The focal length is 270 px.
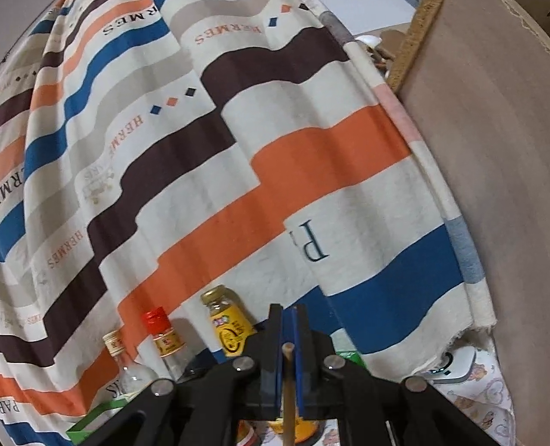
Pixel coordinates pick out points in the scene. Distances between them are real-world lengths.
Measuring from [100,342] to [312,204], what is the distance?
0.442m

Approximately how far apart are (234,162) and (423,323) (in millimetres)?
276

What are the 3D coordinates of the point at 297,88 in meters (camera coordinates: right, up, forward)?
(0.022, 0.141, 0.250)

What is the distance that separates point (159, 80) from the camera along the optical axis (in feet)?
1.069

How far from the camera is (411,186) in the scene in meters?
0.229

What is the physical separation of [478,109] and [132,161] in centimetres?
37.4

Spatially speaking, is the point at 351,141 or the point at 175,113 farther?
the point at 175,113

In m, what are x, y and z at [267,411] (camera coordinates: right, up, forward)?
(-0.003, -0.052, 0.059)

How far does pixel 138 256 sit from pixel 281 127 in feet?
0.920

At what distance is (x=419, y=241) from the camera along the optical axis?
22.6cm

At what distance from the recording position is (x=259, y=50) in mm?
251

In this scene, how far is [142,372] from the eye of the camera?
0.312m

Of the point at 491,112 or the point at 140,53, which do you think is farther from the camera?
the point at 140,53

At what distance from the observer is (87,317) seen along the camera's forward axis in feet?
1.172

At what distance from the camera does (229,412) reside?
52 millimetres

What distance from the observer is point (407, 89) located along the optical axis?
19.6cm

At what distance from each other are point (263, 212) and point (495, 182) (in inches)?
9.72

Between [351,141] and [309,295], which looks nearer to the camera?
[351,141]

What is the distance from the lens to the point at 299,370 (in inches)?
2.74

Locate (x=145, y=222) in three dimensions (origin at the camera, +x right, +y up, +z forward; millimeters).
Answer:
(-166, 3, 310)

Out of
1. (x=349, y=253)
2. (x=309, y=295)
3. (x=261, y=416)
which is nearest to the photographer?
(x=261, y=416)

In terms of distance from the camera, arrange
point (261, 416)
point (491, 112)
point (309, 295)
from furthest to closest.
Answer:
1. point (309, 295)
2. point (491, 112)
3. point (261, 416)

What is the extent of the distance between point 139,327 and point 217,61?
0.360 m
